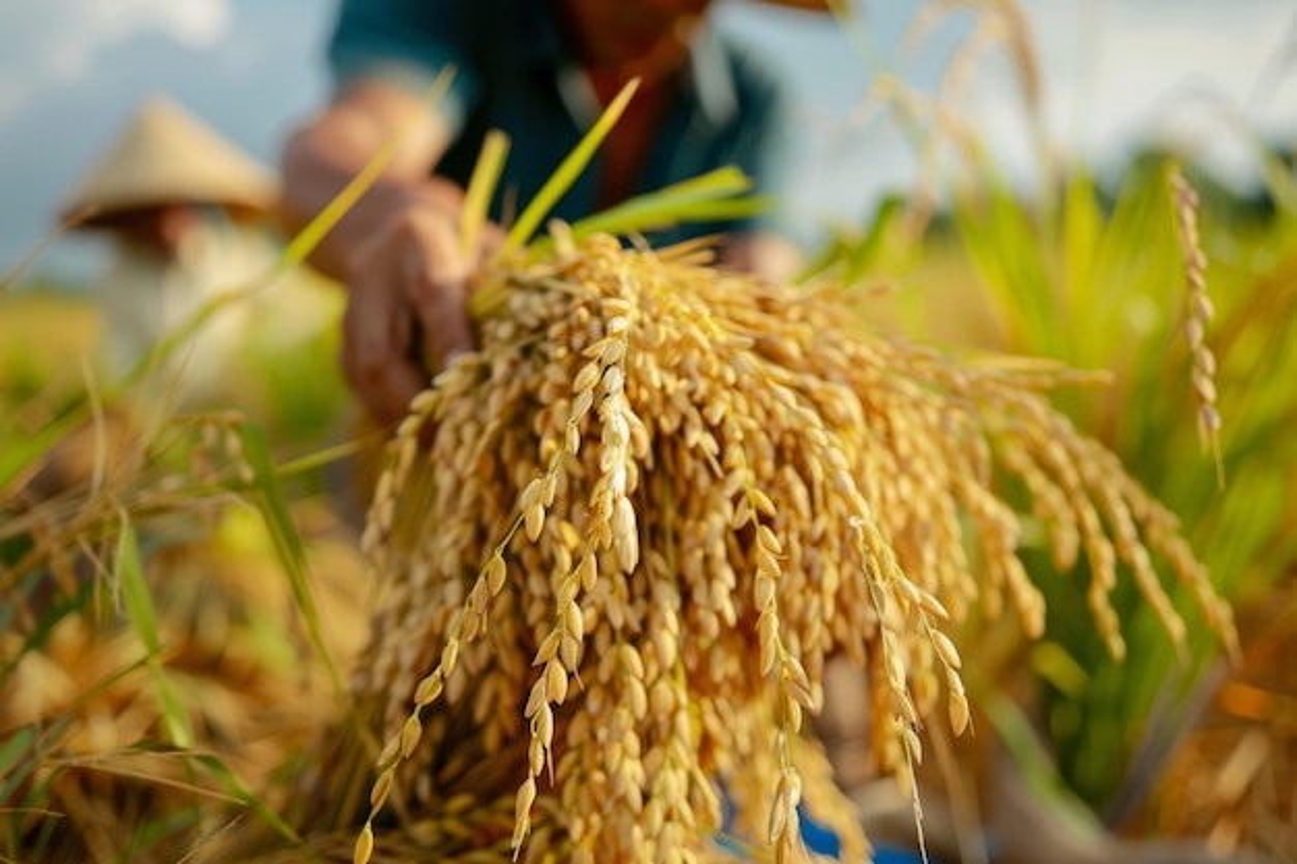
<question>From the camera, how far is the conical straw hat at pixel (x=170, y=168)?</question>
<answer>The camera is 146.6 in from the conical straw hat at pixel (x=170, y=168).</answer>
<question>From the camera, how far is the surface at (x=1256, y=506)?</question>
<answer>The camera is 76.9 in from the surface at (x=1256, y=506).</answer>
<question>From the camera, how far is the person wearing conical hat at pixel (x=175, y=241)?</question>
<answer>The camera is 151.1 in from the person wearing conical hat at pixel (x=175, y=241).</answer>
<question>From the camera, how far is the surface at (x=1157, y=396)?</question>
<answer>The camera is 78.6 in from the surface at (x=1157, y=396).</answer>
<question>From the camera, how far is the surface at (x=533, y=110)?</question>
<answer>The camera is 97.6 in from the surface at (x=533, y=110).</answer>
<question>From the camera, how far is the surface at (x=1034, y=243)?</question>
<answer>The camera is 82.6 in from the surface at (x=1034, y=243).</answer>
